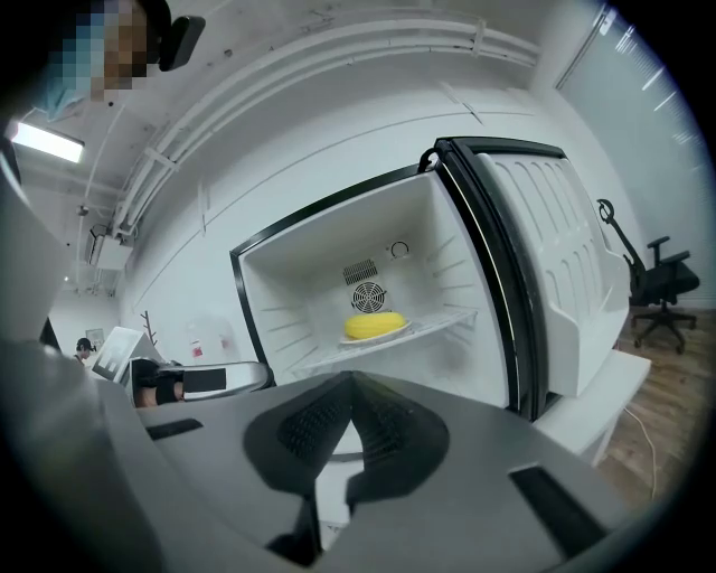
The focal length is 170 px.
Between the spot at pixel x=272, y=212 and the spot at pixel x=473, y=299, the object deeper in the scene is the spot at pixel x=272, y=212.
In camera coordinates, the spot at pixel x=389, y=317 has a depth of 28.9cm.
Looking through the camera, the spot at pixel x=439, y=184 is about 22.4cm away.
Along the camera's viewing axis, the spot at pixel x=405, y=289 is 43.3cm out.
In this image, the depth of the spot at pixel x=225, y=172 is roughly 120.4cm.
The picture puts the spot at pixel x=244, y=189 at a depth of 111.4cm.
